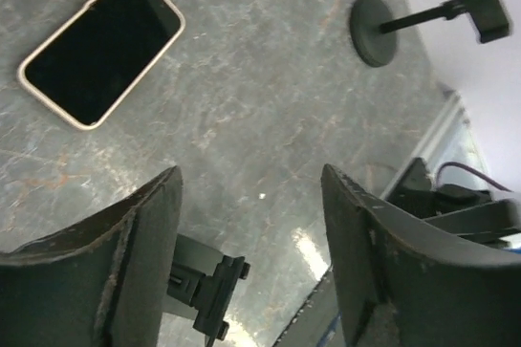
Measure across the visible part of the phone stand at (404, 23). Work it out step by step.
Physical span ~ 19.1 cm
Endpoints: (351, 36), (501, 2)
Apparent span = sqrt((501 - 351)**2 + (36 - 2)**2) = 154 px
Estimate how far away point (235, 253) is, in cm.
41.2
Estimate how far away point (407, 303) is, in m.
0.064
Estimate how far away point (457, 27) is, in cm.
68.6
